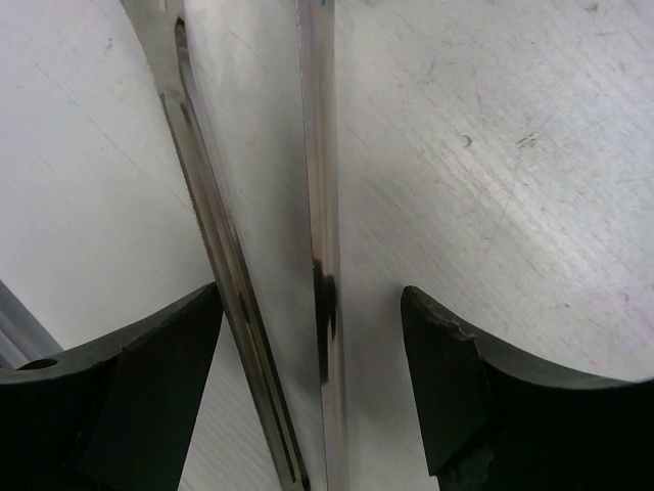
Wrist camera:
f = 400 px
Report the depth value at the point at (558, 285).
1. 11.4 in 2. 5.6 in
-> 2. 5.6 in
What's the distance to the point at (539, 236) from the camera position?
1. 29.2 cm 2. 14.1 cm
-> 2. 14.1 cm
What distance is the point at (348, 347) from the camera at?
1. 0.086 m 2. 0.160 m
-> 2. 0.160 m
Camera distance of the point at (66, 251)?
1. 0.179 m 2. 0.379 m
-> 1. 0.179 m
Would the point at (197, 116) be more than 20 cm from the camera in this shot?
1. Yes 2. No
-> 2. No
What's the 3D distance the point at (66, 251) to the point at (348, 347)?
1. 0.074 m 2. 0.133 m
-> 2. 0.133 m
